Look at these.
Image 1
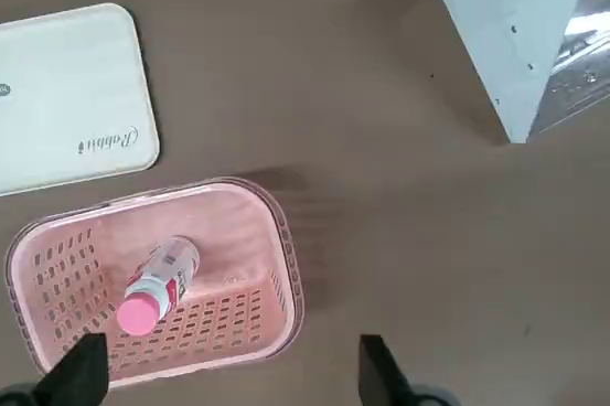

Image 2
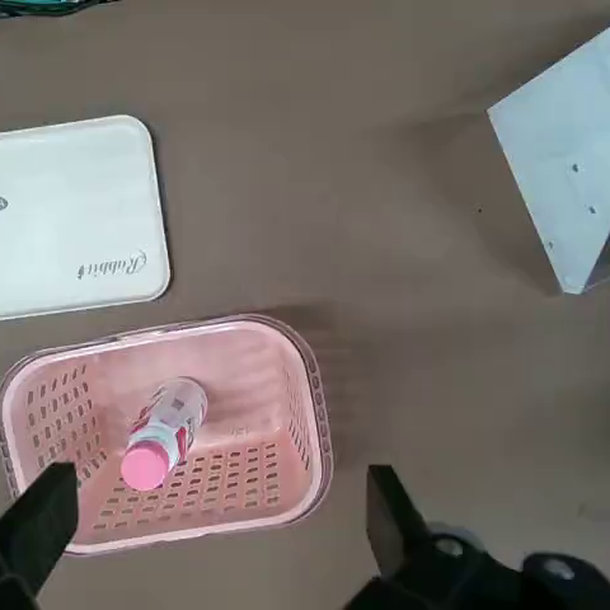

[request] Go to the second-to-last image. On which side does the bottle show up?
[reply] left
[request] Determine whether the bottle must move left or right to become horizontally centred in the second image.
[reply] right
